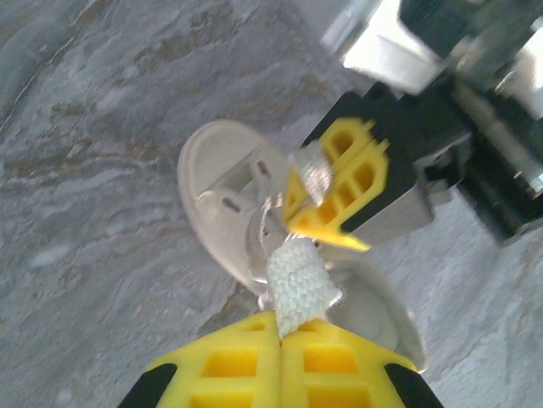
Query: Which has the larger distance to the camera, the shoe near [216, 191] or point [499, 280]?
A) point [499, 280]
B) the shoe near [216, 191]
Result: A)
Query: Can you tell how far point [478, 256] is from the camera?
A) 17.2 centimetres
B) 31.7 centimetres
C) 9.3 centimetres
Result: B)
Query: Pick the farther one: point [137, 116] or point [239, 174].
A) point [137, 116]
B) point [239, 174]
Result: A)
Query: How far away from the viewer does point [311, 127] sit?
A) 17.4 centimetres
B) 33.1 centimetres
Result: B)
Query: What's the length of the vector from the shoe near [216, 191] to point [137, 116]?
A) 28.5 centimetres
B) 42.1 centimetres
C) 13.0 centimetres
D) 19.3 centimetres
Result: C)
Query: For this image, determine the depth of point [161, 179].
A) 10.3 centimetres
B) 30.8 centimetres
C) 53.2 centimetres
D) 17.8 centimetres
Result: B)
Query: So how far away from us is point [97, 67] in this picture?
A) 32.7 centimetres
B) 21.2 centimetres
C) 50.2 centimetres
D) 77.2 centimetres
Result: A)
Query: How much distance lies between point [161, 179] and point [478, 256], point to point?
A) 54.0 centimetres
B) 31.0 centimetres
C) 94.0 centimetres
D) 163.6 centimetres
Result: B)
